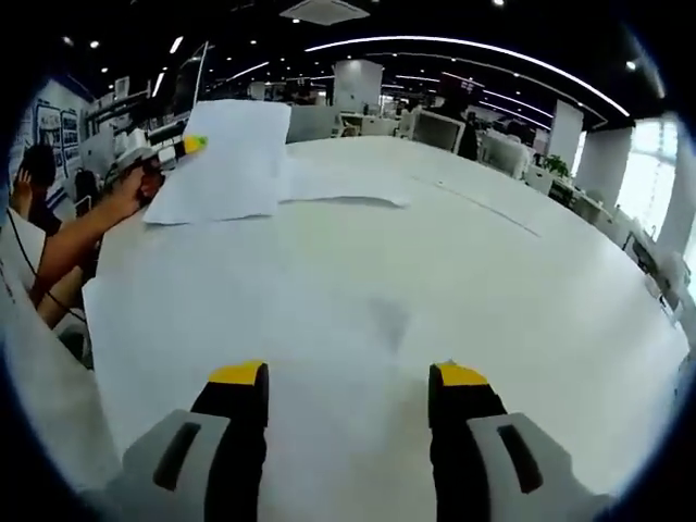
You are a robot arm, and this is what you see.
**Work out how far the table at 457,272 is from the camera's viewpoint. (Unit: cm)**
20.6 cm.

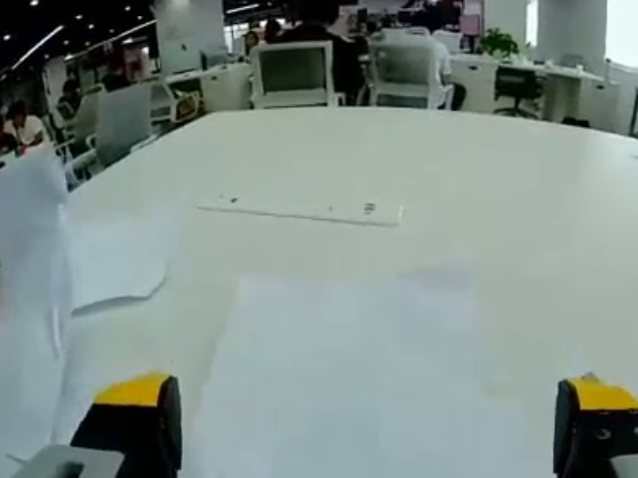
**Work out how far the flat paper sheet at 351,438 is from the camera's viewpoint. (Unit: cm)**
18.9 cm.

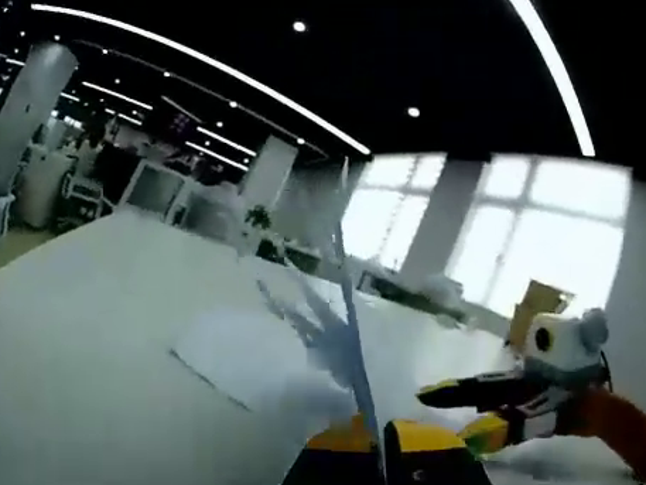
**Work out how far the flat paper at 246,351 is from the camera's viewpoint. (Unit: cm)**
27.5 cm.

